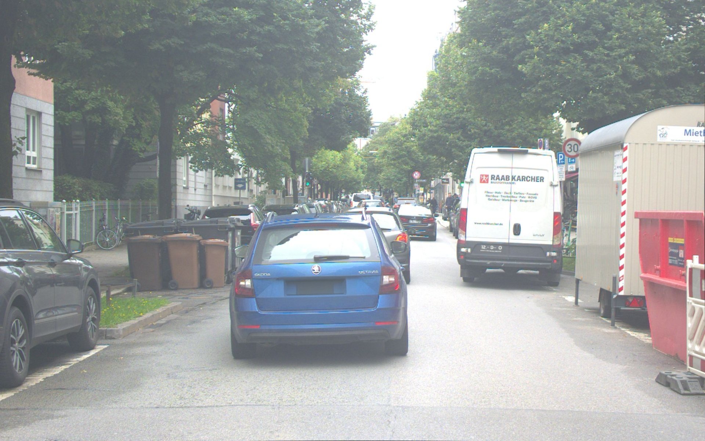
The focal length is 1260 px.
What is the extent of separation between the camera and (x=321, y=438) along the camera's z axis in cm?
826

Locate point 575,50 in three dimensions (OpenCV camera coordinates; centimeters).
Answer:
(503, -366, 2806)

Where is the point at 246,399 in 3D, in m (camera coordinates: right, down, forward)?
(-0.82, 1.44, 9.96)

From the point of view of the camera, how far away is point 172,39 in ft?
83.0

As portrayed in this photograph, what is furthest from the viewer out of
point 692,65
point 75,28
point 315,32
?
point 692,65

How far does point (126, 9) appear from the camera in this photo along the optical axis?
20405 millimetres

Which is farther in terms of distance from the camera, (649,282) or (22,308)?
(649,282)

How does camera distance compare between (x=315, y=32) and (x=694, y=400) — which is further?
(x=315, y=32)

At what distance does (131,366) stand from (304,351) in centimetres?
181

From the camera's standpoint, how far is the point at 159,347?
45.0 feet

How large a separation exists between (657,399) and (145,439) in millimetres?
4378

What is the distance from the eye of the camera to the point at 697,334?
12381 millimetres

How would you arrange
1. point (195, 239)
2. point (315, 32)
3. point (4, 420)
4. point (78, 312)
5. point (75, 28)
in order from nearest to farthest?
1. point (4, 420)
2. point (78, 312)
3. point (75, 28)
4. point (195, 239)
5. point (315, 32)

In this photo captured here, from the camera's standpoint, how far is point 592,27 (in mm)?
29035

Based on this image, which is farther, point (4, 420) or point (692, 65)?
point (692, 65)

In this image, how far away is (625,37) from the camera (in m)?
27.9

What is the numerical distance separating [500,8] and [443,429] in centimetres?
2302

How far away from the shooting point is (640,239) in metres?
16.1

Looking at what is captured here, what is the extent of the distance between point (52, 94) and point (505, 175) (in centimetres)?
1528

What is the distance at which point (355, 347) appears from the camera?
1143 centimetres

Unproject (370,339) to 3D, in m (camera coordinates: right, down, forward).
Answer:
(0.18, 1.12, 11.42)

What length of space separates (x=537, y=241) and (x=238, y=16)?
745 cm

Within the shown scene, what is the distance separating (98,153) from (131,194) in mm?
2449
